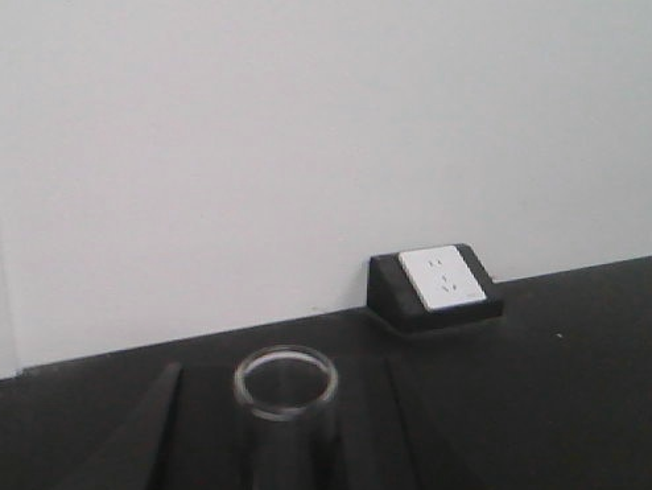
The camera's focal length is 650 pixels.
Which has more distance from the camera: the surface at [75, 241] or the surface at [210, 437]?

The surface at [75, 241].

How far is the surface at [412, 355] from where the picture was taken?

73.6 cm.

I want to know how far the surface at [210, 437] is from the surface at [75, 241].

60.8 cm.

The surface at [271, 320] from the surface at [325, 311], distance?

7.4 cm.

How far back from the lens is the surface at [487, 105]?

84.5 cm.

